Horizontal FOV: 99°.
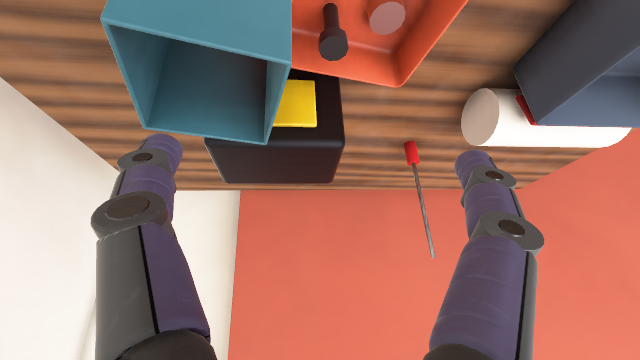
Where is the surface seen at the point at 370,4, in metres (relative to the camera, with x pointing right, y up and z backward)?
(0.048, 0.168, -0.265)

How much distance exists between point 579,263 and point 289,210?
0.819 m

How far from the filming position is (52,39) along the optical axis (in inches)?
11.68

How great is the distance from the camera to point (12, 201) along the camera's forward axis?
0.506 m

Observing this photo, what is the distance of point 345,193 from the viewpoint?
788 mm

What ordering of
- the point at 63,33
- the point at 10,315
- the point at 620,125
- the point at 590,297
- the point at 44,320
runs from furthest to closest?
the point at 590,297
the point at 44,320
the point at 10,315
the point at 620,125
the point at 63,33

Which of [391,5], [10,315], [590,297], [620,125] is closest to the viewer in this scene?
[391,5]

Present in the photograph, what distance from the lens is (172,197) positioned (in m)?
0.102

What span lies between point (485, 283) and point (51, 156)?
0.807 metres

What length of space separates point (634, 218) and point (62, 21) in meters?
1.380

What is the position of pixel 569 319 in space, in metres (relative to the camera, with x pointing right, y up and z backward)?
(0.635, -0.355, -0.704)

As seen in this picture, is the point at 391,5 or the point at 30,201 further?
the point at 30,201

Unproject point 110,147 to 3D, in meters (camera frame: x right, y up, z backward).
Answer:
(-0.371, 0.058, -0.491)

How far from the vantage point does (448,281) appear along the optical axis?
71.4 cm

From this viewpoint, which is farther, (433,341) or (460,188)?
(460,188)

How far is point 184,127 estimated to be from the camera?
21.0 cm

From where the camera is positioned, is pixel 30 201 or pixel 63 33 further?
pixel 30 201

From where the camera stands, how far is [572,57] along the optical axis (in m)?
0.283

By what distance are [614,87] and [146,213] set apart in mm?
545

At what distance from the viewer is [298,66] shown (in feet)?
0.913

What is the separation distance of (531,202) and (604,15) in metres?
0.729

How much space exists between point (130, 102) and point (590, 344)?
1.108 meters

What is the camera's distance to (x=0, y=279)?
48.5cm
